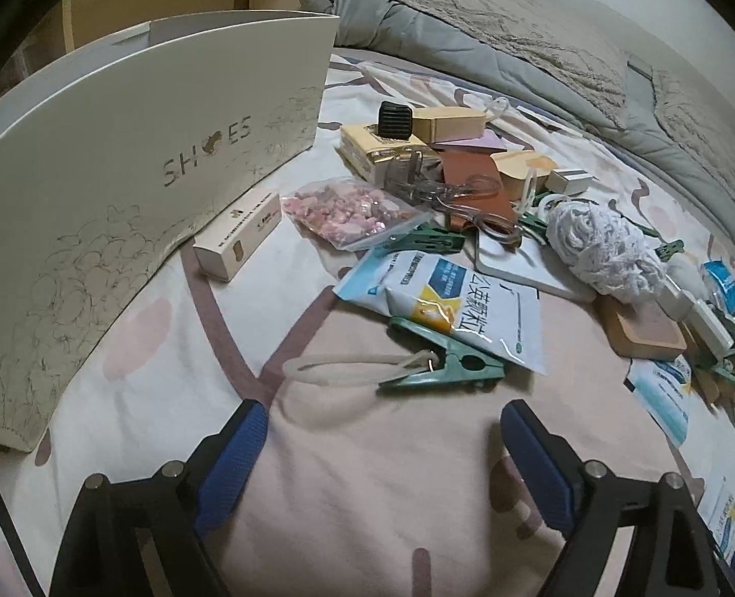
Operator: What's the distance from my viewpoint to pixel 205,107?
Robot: 0.11 metres.
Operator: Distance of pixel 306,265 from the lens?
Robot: 0.15 metres.
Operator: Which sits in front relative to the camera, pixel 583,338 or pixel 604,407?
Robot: Pixel 604,407.
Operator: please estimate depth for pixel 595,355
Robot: 0.14 metres.
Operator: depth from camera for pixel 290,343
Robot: 0.13 metres.
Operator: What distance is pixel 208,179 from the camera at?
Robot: 0.15 metres.
